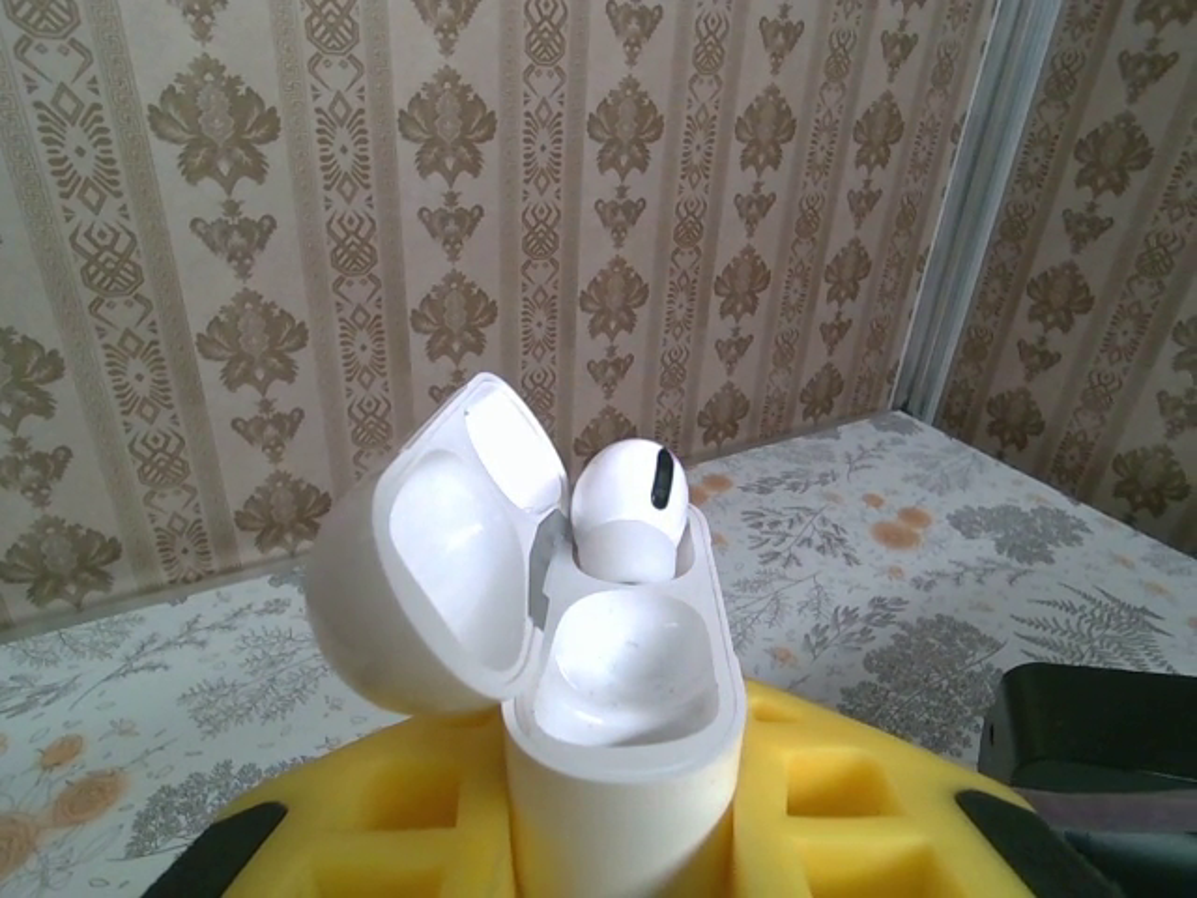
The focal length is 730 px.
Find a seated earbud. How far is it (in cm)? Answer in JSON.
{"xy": [629, 504], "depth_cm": 8.6}
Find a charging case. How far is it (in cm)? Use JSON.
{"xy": [455, 603], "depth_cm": 6.0}
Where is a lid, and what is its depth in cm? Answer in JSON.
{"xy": [418, 565], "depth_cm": 5.7}
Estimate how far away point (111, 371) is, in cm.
45.3
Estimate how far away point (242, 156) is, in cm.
44.0
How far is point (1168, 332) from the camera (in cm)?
65.3
